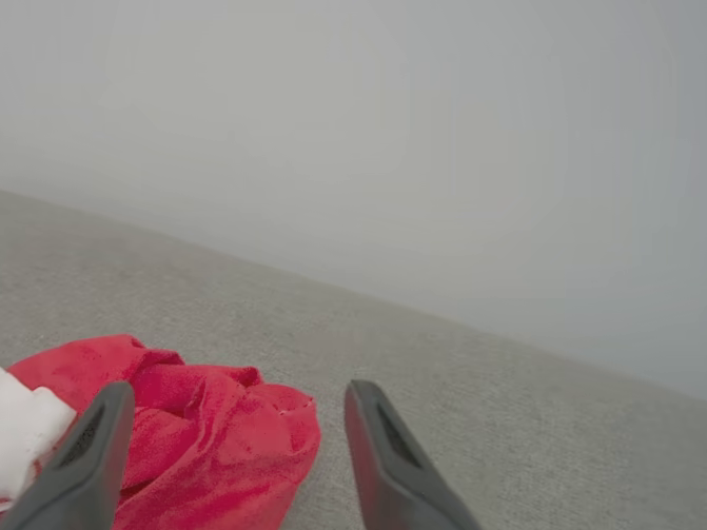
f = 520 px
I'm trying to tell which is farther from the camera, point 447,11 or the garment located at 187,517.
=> Point 447,11
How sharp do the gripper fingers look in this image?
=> Blurry and out of focus
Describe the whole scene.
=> A crumpled red cloth lies on a speckled grey surface at the lower left, with a piece of white fabric at the left edge. Two dark gripper fingers reach in from the bottom, and a plain pale grey backdrop fills the upper part of the view.
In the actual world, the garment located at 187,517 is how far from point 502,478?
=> 17.7 centimetres
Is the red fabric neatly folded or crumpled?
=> The red fabric is crumpled.
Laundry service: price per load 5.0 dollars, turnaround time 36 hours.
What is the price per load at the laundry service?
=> The price per load is 5.0 dollars.
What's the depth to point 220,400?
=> 18.0 centimetres
